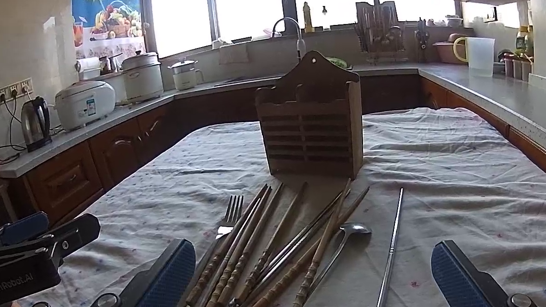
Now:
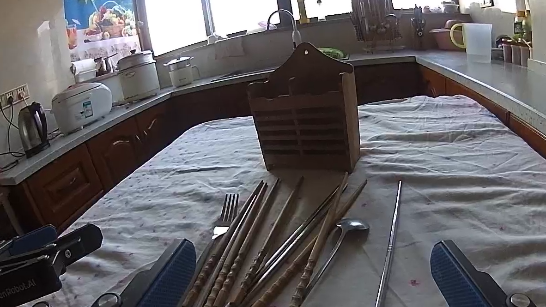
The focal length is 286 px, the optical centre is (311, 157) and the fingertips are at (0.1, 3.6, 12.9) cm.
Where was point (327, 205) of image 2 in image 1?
[330, 210]
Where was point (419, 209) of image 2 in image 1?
[419, 216]
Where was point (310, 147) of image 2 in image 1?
[314, 153]
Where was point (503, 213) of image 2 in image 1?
[501, 221]
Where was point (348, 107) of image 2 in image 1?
[353, 115]
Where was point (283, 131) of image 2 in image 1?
[289, 136]
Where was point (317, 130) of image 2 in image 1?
[322, 137]
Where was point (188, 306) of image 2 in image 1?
[192, 302]
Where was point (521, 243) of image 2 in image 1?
[518, 250]
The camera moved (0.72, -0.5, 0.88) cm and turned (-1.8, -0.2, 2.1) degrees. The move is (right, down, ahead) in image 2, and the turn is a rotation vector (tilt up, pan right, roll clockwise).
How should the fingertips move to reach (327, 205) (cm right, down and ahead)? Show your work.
In image 1: (330, 210)
Lens distortion: small
Corrected for the turn = (330, 210) rotated by (1.8, 0.2, -2.1) degrees = (333, 200)
Disparity in x = 333 − 327 = 6 px, too small to triangulate
Estimated depth ≈ 31.1 cm
Right of the camera = (x − centre x) × depth / focal length = (327 − 311) × 31.1 / 286 = 1.7 cm
Down from the camera = (y − centre y) × depth / focal length = (205 − 157) × 31.1 / 286 = 5.2 cm
From the fingertips = (right, down, depth) − fingertips = (1.7, 5.2, 31.1) − (0.1, 3.6, 12.9) = (1.6, 1.6, 18.2) cm
Would the fingertips close on that exact spot? no
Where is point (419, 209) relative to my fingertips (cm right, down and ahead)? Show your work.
In image 1: (419, 216)
Lens distortion: small
Corrected for the turn = (419, 216) rotated by (1.8, 0.2, -2.1) degrees = (421, 203)
Disparity in y = 203 − 209 = -6 px, too small to triangulate
Estimated depth ≈ 27.4 cm
Right of the camera ≈ 11.0 cm
Down from the camera ≈ 5.3 cm
From the fingertips = (right, down, depth) − fingertips = (11.0, 5.3, 27.4) − (0.1, 3.6, 12.9) = (10.9, 1.7, 14.5) cm
Would the fingertips close on that exact spot? no
